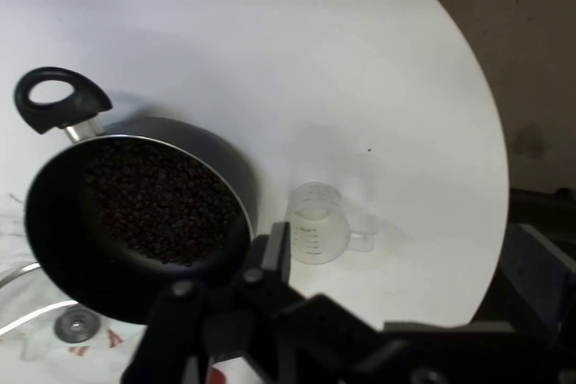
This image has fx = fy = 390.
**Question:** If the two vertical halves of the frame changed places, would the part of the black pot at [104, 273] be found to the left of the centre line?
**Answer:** No.

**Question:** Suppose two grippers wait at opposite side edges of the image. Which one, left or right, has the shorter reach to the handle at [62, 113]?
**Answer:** Left.

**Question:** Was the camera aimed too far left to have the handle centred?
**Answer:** No.

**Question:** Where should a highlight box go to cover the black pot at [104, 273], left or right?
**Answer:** Left.

